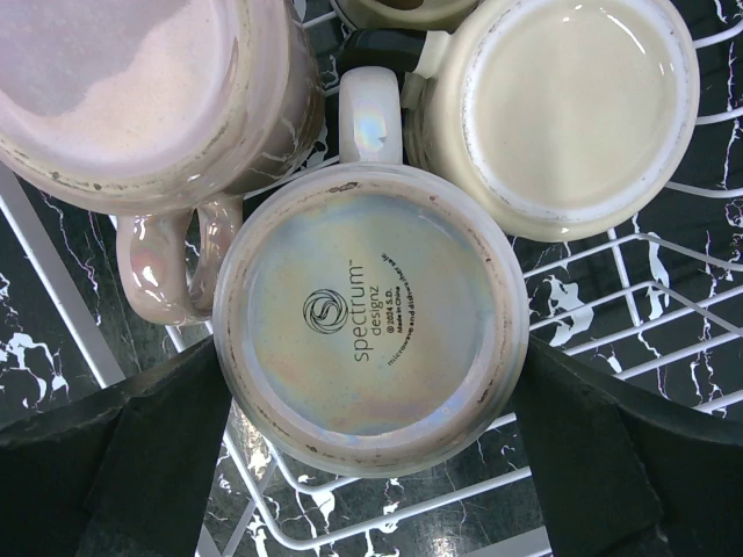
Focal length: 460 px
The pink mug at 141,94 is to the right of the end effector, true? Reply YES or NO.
NO.
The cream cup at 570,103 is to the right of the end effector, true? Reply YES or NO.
YES.
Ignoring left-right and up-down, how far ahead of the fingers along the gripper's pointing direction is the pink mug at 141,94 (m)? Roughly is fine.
About 0.02 meters.
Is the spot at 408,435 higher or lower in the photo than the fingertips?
Lower.
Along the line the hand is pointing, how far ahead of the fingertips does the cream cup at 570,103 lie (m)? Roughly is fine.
About 0.05 meters.
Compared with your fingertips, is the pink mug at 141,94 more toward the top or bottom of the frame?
Top.
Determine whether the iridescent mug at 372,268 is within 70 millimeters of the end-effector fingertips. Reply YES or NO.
YES.
